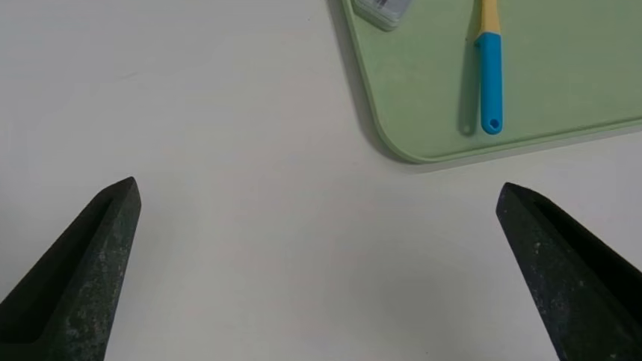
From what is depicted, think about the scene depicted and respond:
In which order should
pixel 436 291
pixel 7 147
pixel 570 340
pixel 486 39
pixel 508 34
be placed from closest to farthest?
1. pixel 570 340
2. pixel 7 147
3. pixel 436 291
4. pixel 486 39
5. pixel 508 34

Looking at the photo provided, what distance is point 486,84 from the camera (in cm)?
33.4

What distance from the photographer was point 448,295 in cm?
31.0

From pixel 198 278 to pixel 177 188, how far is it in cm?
5.5

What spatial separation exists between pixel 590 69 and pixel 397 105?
15.9 centimetres

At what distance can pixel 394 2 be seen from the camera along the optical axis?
1.112 feet

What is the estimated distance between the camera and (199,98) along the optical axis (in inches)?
11.91

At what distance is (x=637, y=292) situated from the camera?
0.301ft

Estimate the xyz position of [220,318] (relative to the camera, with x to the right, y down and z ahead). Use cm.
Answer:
(-5.9, 8.1, 27.3)

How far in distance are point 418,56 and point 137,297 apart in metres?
0.243

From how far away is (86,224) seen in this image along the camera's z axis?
0.098 metres

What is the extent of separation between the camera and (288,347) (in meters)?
0.278

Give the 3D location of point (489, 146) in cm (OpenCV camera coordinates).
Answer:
(11.3, -2.2, 33.9)

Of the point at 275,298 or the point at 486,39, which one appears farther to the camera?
the point at 486,39

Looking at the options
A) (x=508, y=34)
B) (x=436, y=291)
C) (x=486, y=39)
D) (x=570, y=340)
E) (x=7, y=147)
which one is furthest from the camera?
(x=508, y=34)

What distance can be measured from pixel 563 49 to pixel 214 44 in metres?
0.256

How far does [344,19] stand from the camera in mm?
342

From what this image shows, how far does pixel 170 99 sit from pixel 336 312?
6.57 inches

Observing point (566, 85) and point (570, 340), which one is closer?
point (570, 340)

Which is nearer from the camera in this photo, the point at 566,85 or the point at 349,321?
the point at 349,321

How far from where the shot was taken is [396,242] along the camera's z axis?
12.22 inches

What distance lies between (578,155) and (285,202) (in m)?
0.216

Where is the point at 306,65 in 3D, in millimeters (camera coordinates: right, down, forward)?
(-11, -76, 326)
